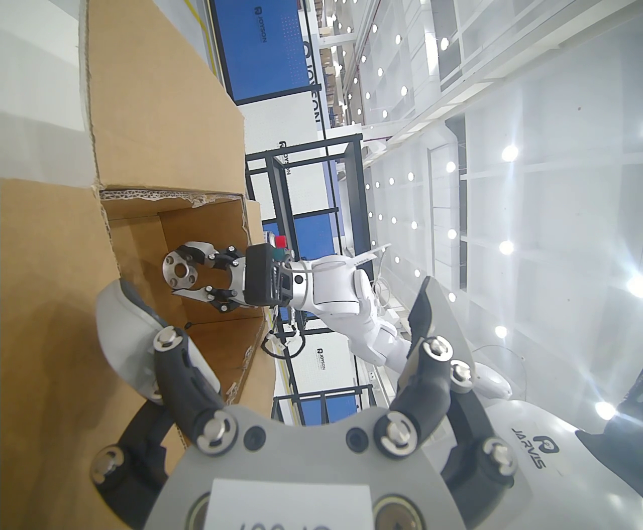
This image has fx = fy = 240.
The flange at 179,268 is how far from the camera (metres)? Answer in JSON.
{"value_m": 0.330}
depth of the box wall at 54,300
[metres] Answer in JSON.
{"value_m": 0.095}
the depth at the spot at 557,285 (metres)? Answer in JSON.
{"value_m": 3.571}
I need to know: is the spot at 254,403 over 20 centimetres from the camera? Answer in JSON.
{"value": true}
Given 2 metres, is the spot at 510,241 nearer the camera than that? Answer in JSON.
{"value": false}
